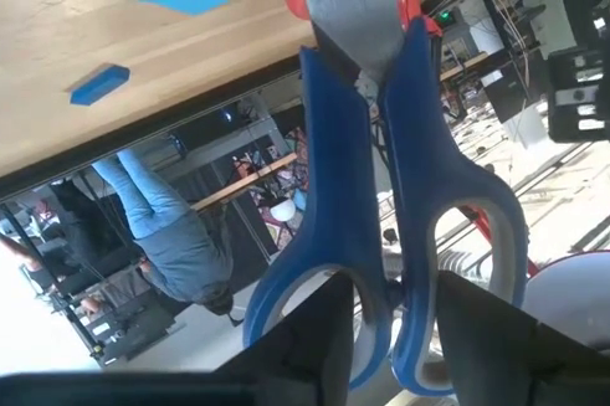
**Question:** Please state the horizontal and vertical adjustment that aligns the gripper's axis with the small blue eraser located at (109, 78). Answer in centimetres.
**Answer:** left: 20.6, up: 5.1

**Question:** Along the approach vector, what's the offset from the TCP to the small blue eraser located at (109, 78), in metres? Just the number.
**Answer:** 0.254

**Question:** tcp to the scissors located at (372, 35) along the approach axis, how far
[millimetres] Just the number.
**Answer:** 13

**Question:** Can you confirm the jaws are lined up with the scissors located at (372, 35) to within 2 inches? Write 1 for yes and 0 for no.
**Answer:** 0

